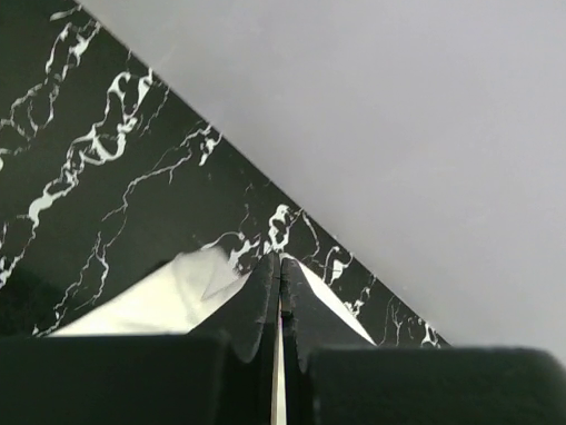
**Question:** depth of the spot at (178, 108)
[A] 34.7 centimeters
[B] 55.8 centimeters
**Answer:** A

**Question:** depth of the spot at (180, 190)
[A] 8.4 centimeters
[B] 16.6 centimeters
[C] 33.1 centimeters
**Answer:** C

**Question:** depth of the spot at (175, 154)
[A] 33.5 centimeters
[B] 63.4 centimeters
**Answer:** A

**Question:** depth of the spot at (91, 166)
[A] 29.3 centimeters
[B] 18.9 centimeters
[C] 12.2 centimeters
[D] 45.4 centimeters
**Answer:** A

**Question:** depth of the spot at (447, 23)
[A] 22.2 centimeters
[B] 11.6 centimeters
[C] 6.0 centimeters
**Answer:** A

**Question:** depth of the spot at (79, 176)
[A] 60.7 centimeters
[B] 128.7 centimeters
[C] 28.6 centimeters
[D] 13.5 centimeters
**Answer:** C

